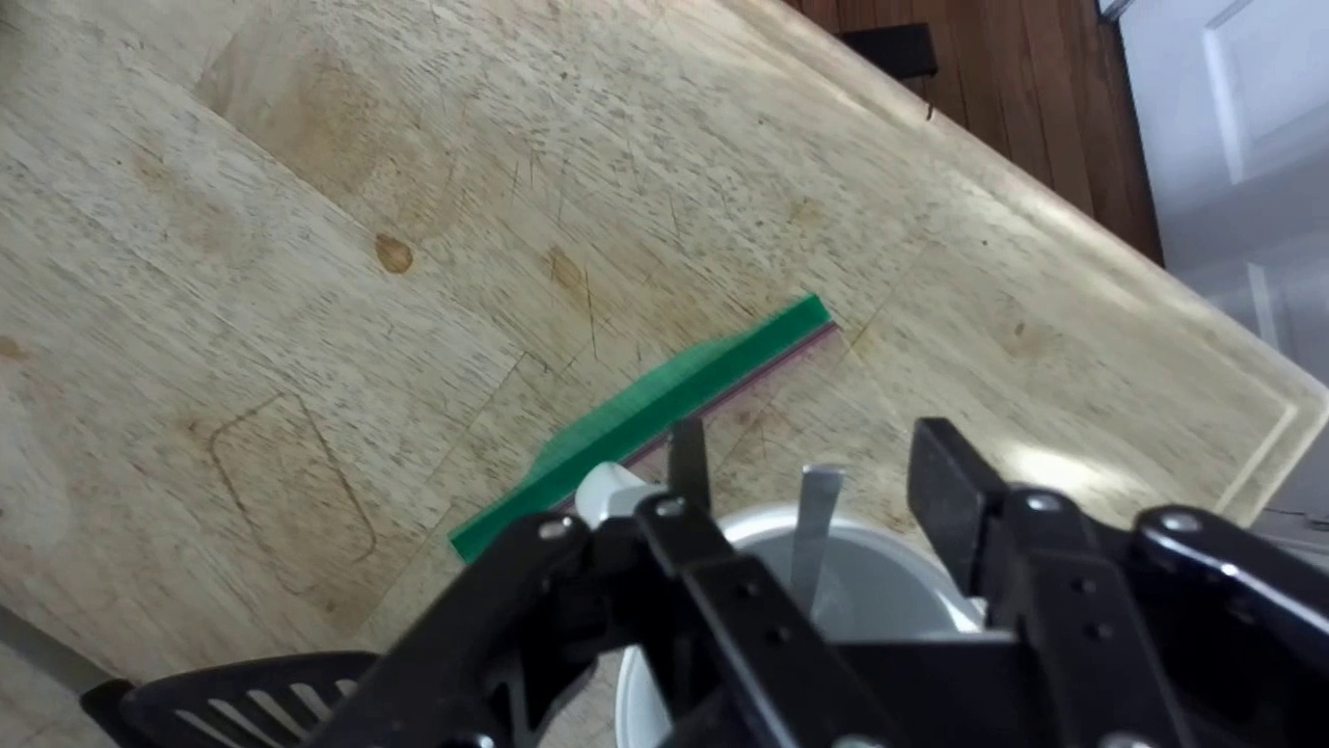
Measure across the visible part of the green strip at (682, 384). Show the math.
Physical size ≈ 16.5 cm
Endpoints: (451, 538), (816, 296)
Size in pixels = √((816 − 451)² + (538 − 296)²) = 438 px
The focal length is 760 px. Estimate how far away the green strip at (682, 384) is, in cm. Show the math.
Depth = focal length × physical size / size in pixels = 760 × 16.5 / 438 = 28.6 cm
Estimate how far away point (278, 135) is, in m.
0.302
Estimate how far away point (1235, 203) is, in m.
1.041
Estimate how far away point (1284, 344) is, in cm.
98.1
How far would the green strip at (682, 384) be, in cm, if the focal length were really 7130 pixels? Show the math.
Depth = focal length × physical size / size in pixels = 7130 × 16.5 / 438 = 268.6 cm
